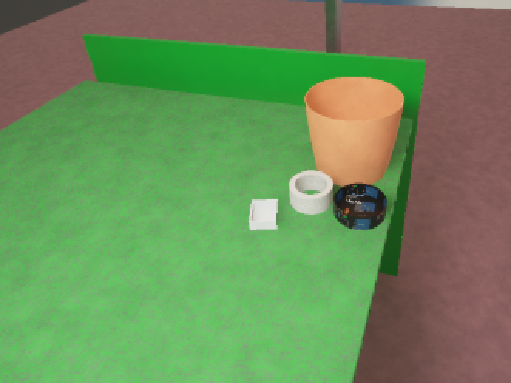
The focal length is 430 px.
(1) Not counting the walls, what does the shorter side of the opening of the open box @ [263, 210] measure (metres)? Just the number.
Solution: 0.05
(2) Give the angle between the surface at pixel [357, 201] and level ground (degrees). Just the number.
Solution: 2
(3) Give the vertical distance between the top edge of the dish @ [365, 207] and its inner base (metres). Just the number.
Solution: 0.03
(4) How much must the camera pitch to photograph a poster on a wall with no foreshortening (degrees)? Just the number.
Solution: 39
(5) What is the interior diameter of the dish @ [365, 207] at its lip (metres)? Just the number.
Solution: 0.11
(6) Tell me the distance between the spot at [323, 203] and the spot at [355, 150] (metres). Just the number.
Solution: 0.14
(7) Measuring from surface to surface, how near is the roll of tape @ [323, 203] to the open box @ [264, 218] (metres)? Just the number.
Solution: 0.03
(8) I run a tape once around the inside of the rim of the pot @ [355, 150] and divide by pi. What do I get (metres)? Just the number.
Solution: 0.23
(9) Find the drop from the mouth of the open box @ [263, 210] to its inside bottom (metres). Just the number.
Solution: 0.02
